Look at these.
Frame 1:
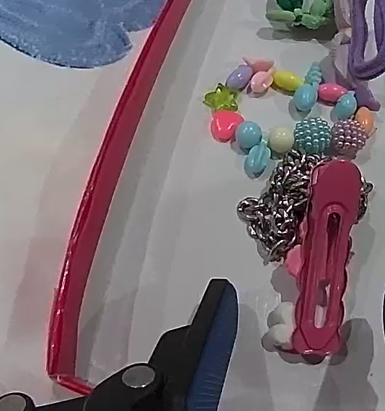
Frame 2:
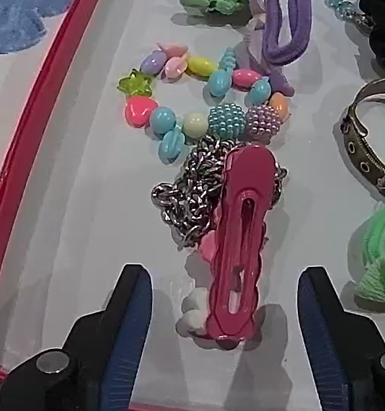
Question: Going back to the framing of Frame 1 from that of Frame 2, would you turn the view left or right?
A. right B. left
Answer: B

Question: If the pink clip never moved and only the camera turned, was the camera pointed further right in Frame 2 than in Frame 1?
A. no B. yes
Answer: B

